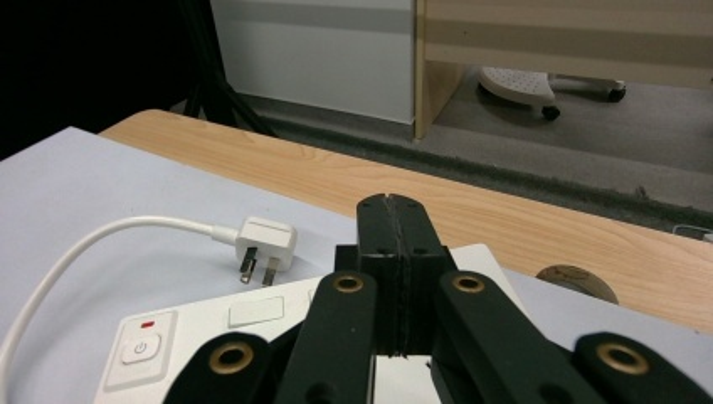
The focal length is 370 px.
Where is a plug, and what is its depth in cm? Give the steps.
Pixel: (266, 241)
Edge pixels: (236, 246), (291, 258)
Apparent size = √((291 - 236)² + (258 - 246)²) = 56 px
Physical size ≈ 3.4 cm
Distance from the camera = focal length × physical size / apparent size = 370 × 3.4 / 56 = 22.5 cm
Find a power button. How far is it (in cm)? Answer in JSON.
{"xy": [142, 347], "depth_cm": 18.5}
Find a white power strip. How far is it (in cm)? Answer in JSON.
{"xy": [162, 335], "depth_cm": 18.9}
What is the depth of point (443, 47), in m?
1.225
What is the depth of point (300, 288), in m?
0.204
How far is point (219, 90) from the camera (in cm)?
133.9
